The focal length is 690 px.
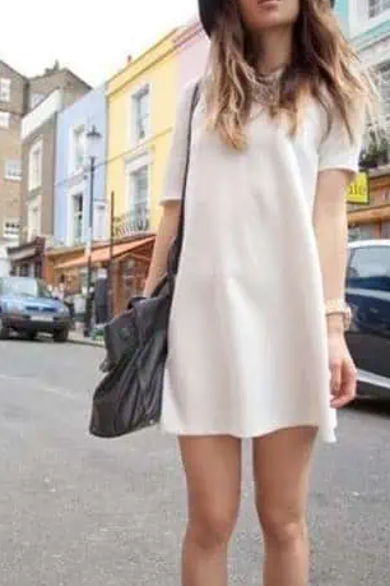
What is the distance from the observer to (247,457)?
4789 millimetres

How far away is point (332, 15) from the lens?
1773 mm

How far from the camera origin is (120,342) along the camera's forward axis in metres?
1.66

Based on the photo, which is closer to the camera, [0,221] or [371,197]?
[371,197]

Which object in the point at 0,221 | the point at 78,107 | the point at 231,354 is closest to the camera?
the point at 231,354

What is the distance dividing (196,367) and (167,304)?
178mm

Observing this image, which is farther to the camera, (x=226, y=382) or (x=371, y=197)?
(x=371, y=197)

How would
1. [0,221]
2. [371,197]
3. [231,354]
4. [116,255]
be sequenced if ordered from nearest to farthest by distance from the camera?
1. [231,354]
2. [371,197]
3. [116,255]
4. [0,221]

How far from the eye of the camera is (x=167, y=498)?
378 centimetres

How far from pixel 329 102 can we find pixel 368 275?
5.24 meters

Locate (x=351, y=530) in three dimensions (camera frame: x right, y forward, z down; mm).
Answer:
(742, 3290, 1126)

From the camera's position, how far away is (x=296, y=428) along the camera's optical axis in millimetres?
1625

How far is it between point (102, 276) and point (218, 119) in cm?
2232

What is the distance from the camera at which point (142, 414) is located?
1685 millimetres

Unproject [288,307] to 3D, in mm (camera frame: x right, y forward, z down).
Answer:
(220, 1622, 33)

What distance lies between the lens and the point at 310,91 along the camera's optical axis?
168 cm

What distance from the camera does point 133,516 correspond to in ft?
11.5

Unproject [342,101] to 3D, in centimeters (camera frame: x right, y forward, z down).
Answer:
(36, 167, -46)

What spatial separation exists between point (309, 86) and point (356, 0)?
48.2 feet

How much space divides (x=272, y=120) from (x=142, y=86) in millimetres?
22139

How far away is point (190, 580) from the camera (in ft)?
5.59

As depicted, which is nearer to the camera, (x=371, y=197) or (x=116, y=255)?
(x=371, y=197)

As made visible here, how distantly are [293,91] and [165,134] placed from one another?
20157 mm
